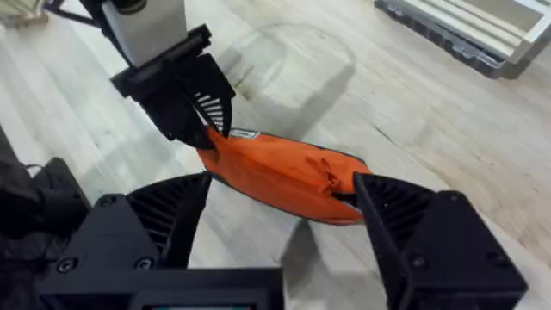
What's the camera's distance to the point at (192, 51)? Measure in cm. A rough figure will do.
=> 30 cm
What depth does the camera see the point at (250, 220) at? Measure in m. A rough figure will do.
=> 0.42 m
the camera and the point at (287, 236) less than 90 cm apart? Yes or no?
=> Yes
